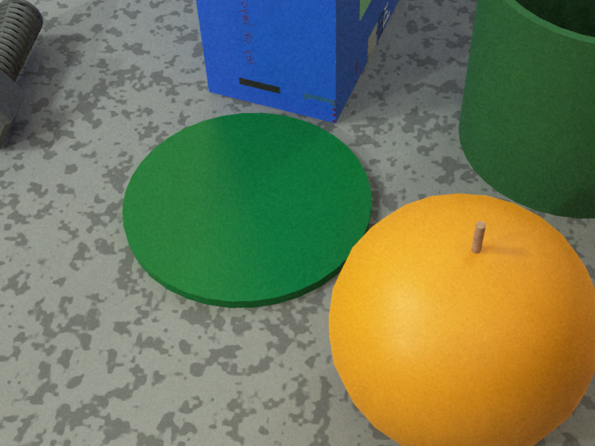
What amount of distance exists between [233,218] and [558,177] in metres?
0.117

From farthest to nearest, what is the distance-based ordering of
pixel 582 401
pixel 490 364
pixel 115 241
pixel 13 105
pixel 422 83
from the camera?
1. pixel 422 83
2. pixel 13 105
3. pixel 115 241
4. pixel 582 401
5. pixel 490 364

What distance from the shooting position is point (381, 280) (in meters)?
0.239

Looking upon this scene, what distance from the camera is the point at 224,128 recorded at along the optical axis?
36.2 centimetres

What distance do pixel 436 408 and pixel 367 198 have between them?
0.120m

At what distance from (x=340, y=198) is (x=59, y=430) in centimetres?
12.8

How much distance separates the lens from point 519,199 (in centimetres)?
33.6

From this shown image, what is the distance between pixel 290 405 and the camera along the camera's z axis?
0.943ft

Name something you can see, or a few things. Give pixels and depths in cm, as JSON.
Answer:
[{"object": "coaster", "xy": [246, 209], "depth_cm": 33.5}]

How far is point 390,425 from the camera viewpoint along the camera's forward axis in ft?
0.804

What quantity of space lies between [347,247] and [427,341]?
0.097m

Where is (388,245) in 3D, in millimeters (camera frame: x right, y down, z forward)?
(25, 6, 245)

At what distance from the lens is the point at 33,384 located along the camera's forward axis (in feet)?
0.969

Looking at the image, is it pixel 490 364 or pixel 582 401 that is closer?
pixel 490 364

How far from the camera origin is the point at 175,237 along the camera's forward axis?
327 millimetres

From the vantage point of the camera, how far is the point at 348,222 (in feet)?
1.081

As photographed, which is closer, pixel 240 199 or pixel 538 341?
pixel 538 341

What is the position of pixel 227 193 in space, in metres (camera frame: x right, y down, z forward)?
(-0.026, -0.011, 0.340)
